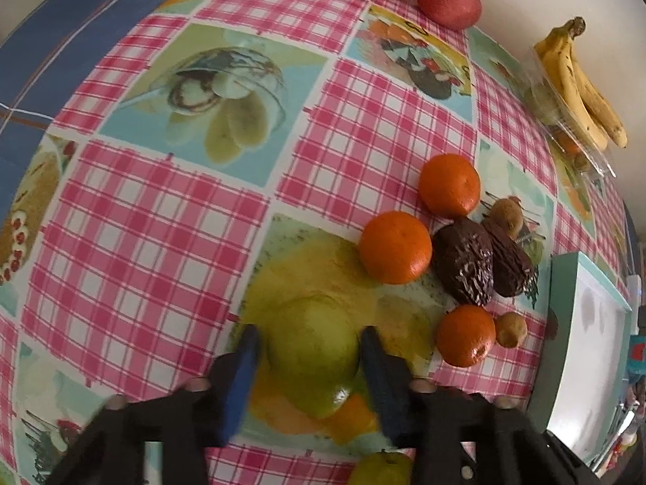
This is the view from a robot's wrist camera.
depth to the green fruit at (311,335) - 10.1 cm
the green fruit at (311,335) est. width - 3.6 cm
